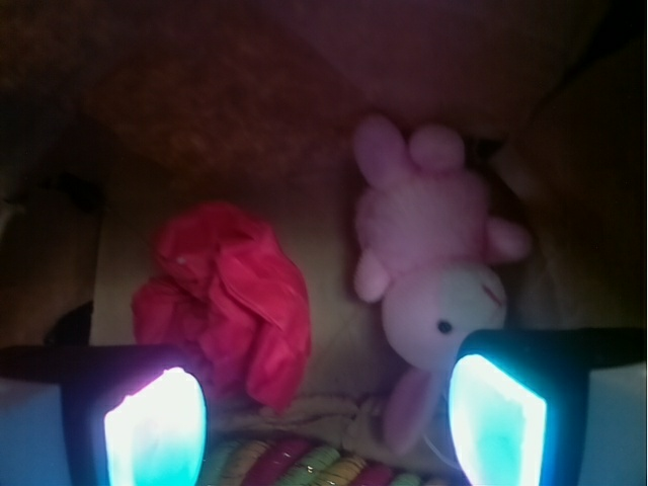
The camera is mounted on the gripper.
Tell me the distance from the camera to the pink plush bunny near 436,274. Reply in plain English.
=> The estimated depth of the pink plush bunny near 436,274 from the camera is 10.4 cm.
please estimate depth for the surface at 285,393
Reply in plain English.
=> The distance from the camera to the surface at 285,393 is 8.8 cm.
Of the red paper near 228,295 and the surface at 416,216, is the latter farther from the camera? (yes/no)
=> yes
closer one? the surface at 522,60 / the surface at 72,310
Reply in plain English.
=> Between the surface at 522,60 and the surface at 72,310, the one more in the foreground is the surface at 522,60.
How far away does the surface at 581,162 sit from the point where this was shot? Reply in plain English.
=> In this image, the depth of the surface at 581,162 is roughly 8.7 cm.
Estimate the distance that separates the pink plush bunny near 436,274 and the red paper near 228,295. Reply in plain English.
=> The actual distance between the pink plush bunny near 436,274 and the red paper near 228,295 is close to 6.4 cm.
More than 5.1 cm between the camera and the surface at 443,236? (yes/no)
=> yes
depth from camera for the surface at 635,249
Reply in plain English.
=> The distance from the camera to the surface at 635,249 is 8.3 cm.
